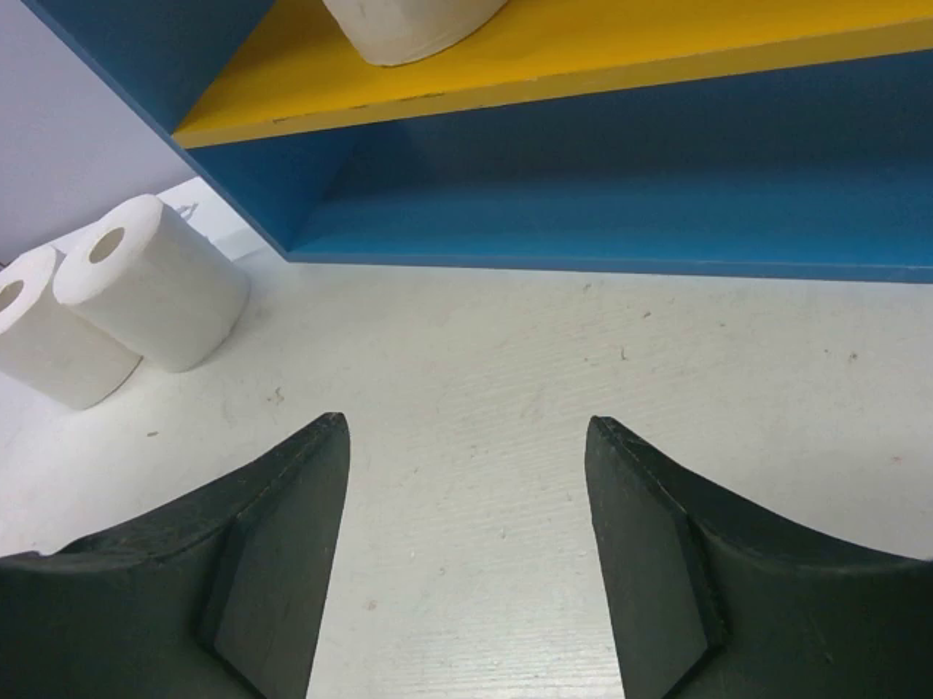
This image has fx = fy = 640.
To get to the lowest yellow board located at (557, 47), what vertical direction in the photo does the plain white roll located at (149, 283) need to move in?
Up.
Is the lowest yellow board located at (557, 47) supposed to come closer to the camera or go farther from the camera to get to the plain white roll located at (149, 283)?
Farther.
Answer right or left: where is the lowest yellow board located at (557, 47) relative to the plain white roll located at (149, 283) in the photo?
Right.
